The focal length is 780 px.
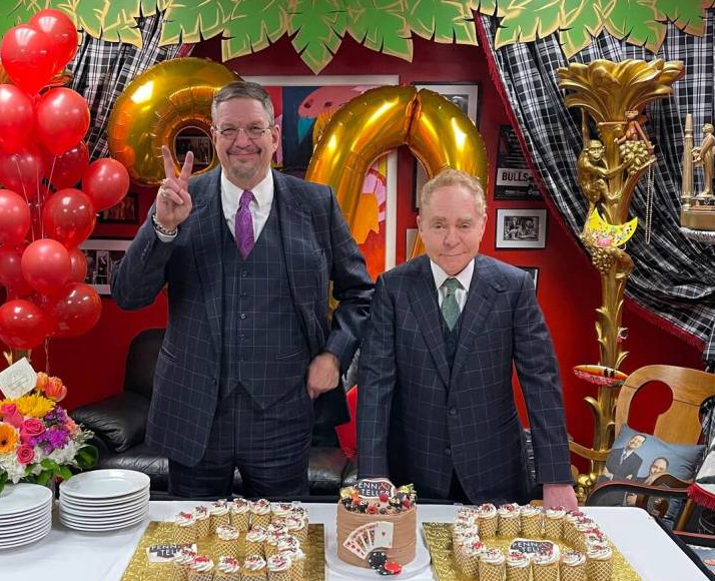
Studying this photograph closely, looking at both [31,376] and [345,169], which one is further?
[345,169]

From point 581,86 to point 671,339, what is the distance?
1460 millimetres

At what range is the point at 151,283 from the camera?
2.10 m

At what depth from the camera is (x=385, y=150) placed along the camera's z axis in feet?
12.6

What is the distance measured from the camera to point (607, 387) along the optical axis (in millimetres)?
3709

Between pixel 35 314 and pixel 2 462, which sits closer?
pixel 2 462

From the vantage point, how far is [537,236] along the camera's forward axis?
4168 mm

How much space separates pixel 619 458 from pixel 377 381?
1677 millimetres

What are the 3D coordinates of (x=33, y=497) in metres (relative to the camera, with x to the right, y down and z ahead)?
(-0.74, 0.47, 1.80)

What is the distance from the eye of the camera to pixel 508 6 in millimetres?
3758

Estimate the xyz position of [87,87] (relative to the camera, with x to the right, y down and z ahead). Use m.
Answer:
(-1.34, -1.01, 3.91)

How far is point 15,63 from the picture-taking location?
10.8 feet

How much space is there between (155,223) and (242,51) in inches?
82.4

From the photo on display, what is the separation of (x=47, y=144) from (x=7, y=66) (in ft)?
1.17

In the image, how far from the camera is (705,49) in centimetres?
374

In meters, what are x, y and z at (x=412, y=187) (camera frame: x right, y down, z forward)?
(0.29, -0.54, 4.14)

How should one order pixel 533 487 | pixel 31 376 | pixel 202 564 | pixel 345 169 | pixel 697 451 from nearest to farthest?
pixel 202 564 < pixel 31 376 < pixel 533 487 < pixel 697 451 < pixel 345 169

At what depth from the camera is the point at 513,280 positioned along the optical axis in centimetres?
204

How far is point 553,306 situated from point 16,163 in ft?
8.92

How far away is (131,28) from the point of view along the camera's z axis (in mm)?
3848

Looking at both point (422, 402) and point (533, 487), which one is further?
point (533, 487)

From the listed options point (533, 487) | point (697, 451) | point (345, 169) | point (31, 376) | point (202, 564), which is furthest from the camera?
point (345, 169)

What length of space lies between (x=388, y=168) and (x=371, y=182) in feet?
0.38
